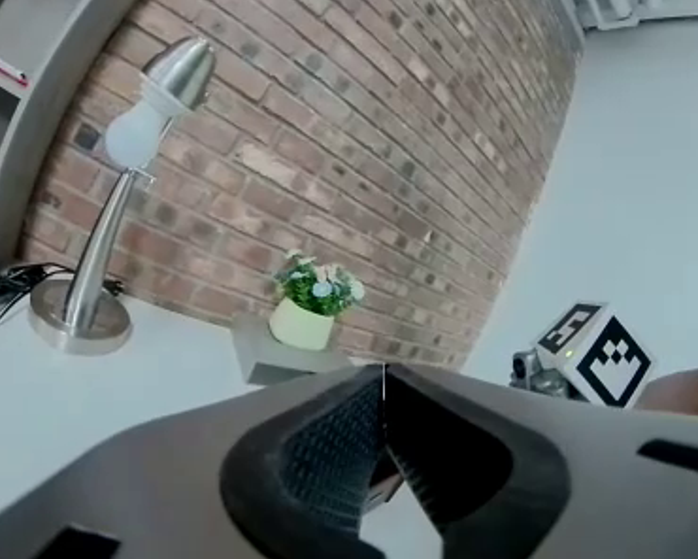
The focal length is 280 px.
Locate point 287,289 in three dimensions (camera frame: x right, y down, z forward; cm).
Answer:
(-12.3, 2.2, 57.6)

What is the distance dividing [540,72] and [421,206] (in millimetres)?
861

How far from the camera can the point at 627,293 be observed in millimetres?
733

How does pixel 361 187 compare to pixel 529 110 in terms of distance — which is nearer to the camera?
pixel 361 187

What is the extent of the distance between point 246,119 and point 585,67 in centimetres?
171.3

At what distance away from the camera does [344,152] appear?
592 mm

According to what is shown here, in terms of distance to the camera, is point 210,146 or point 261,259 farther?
point 261,259

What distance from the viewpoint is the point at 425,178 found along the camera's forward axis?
722 mm

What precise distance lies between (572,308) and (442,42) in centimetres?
78.0

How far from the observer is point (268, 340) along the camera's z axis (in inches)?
21.70

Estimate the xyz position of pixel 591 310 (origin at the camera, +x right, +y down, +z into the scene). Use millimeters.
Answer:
(185, 31, 177)

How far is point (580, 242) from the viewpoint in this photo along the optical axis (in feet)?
2.93

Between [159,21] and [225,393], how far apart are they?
0.64 metres

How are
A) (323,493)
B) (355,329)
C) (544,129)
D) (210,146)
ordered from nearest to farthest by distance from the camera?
(323,493), (210,146), (355,329), (544,129)

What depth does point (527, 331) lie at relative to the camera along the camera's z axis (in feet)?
3.23

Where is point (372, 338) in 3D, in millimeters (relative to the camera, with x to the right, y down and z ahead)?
(67, 174, 830)

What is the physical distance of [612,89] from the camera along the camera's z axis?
82.6cm

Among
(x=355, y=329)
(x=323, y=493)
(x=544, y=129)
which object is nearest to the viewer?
(x=323, y=493)

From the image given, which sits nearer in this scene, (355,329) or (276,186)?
(276,186)

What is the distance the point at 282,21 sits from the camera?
0.42 metres

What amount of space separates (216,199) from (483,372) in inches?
43.83

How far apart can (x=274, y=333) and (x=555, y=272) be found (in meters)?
1.03

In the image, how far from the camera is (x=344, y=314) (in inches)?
29.53
